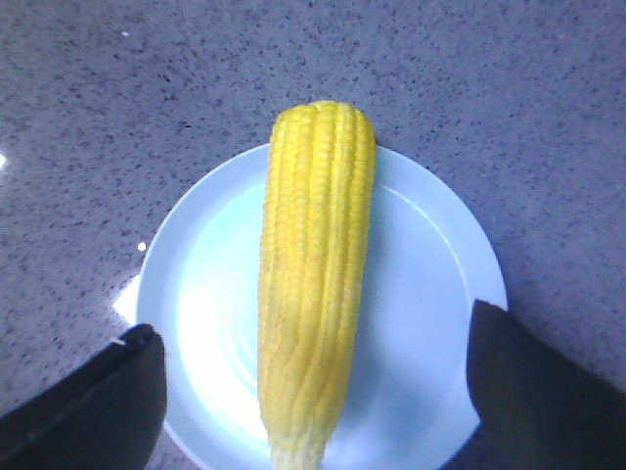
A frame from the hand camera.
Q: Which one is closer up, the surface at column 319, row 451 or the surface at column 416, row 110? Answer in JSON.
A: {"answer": "surface at column 319, row 451"}
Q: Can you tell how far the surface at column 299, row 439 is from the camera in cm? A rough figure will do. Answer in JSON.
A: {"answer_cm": 21}
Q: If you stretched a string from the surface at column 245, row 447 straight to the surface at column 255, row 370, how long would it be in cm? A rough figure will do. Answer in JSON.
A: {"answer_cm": 4}
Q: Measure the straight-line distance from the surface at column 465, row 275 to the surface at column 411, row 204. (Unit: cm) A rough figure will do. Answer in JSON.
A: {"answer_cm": 5}
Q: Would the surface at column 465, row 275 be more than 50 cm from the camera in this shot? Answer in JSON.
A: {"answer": false}
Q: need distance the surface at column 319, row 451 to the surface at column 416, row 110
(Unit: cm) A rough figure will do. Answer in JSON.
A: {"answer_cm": 19}
